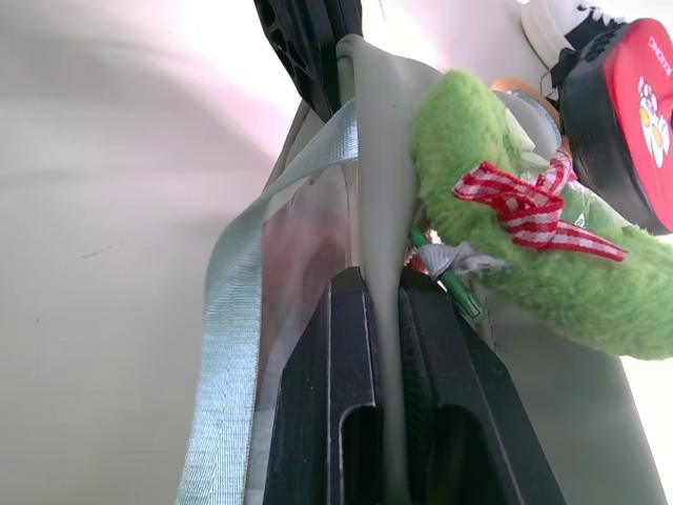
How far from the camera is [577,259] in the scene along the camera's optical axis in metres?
0.07

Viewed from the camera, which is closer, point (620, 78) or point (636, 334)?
point (636, 334)

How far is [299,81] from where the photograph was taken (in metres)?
0.13

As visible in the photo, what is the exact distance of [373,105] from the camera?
0.10 metres

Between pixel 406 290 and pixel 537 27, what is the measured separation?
0.62 meters

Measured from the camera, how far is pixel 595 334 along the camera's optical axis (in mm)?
74

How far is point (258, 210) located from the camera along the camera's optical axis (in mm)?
132

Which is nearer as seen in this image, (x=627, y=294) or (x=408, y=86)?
(x=627, y=294)

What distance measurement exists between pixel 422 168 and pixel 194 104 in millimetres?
222

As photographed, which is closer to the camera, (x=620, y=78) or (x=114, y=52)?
(x=114, y=52)

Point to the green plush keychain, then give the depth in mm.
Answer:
[494, 210], 81 mm

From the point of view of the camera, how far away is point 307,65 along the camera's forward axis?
0.408 ft

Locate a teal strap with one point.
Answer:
(226, 347)

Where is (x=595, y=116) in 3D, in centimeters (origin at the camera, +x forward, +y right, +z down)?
(38.3, 24.5, -12.7)

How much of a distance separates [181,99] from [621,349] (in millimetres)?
268

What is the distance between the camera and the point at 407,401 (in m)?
0.06

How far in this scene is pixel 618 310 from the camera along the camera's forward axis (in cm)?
7.0

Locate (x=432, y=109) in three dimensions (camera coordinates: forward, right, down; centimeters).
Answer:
(9.6, 2.3, -3.3)

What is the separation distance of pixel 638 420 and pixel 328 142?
99 millimetres
